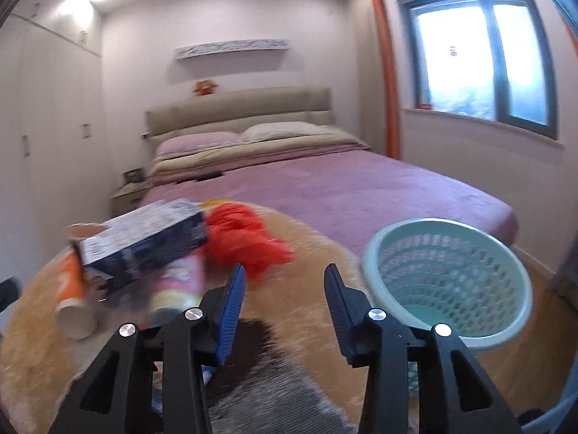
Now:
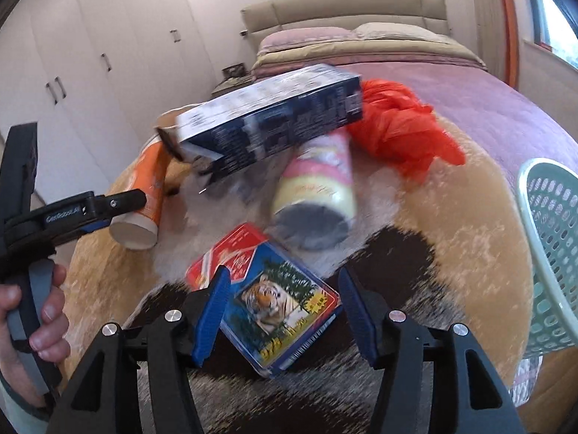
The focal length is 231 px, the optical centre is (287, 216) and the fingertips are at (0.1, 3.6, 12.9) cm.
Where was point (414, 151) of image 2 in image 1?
[249, 259]
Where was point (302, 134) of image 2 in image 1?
[163, 259]
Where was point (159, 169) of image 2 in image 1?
[80, 274]
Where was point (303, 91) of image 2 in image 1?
[163, 228]
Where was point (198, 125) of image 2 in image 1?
[96, 252]
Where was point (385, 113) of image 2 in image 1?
[227, 234]
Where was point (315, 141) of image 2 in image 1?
[174, 263]
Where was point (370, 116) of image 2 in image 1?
[217, 237]
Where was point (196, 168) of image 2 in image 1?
[96, 284]
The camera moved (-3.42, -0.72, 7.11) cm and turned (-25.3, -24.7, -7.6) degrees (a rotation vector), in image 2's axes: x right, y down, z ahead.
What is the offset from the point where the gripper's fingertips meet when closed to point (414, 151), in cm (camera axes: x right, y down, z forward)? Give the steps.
Same point in image 1: (249, 259)
Lens distortion: too large to triangulate
Estimated depth ≈ 15.7 cm
Right of the camera ≈ 10.1 cm
Down from the camera ≈ -5.2 cm
From the fingertips = (right, down, depth) - fingertips = (10.1, -5.2, 15.7) - (0.1, 3.6, 12.9) = (10.0, -8.8, 2.8) cm
Between the fingers? no
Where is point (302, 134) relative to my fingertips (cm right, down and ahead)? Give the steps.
Same point in image 1: (163, 259)
Lens distortion: too large to triangulate
Estimated depth ≈ 15.7 cm
Right of the camera ≈ 1.1 cm
Down from the camera ≈ -5.8 cm
From the fingertips = (right, down, depth) - fingertips = (1.1, -5.8, 15.7) - (0.1, 3.6, 12.9) = (1.0, -9.4, 2.8) cm
Between the fingers? no
